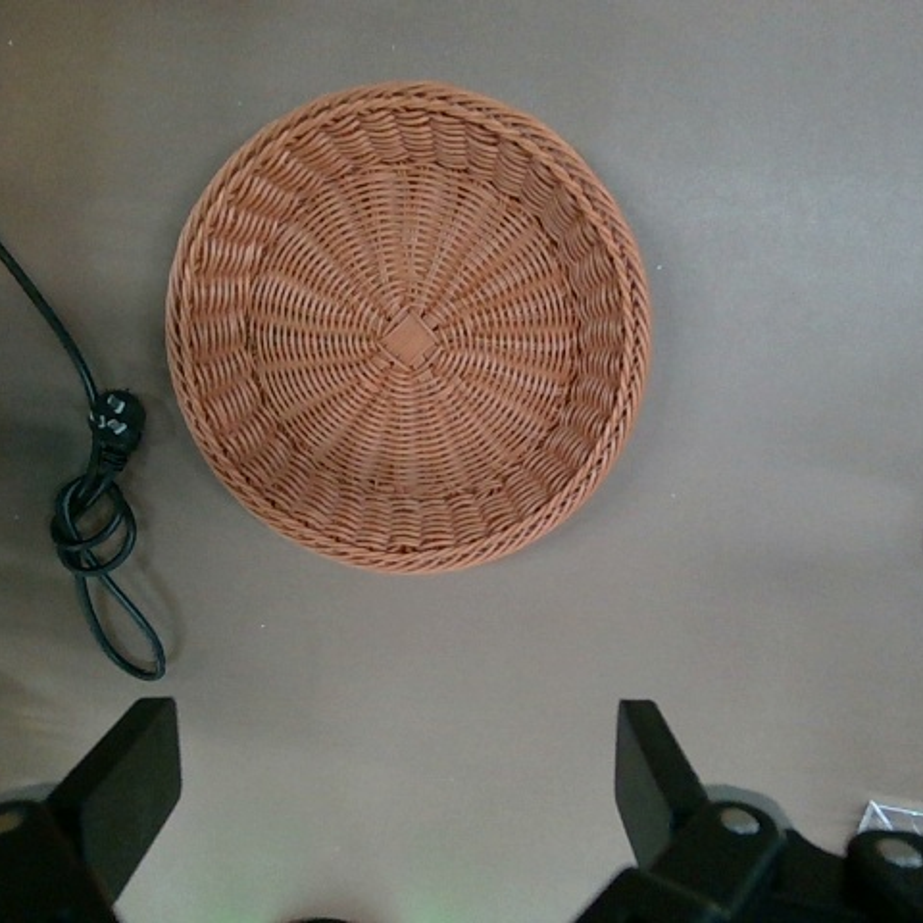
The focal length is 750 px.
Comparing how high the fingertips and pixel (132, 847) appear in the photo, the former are higher.
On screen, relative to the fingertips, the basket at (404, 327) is higher.
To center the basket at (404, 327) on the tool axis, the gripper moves 2.1cm to the left and 9.1cm up.
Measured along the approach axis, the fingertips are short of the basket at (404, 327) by 33.9cm.
